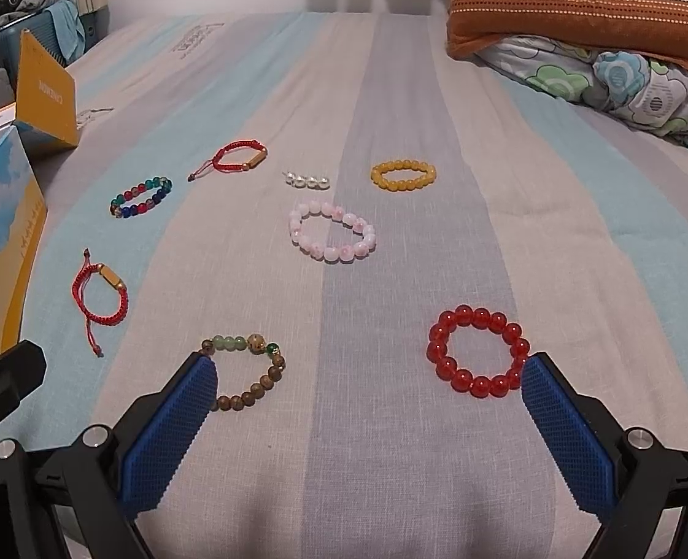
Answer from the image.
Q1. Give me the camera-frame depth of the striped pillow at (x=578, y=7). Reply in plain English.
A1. The striped pillow at (x=578, y=7) sits 0.508 m from the camera.

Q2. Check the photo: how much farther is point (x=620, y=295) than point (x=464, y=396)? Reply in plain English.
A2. The distance from the camera to point (x=620, y=295) exceeds that to point (x=464, y=396) by 0.049 m.

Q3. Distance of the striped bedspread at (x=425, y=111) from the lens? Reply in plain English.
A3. Seen from the camera, the striped bedspread at (x=425, y=111) lies at a depth of 0.532 m.

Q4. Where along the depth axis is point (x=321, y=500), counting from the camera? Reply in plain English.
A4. The photo places point (x=321, y=500) at a depth of 0.183 m.

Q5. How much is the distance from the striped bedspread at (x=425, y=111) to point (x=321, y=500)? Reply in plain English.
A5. The 3D distance between the striped bedspread at (x=425, y=111) and point (x=321, y=500) comes to 0.533 m.

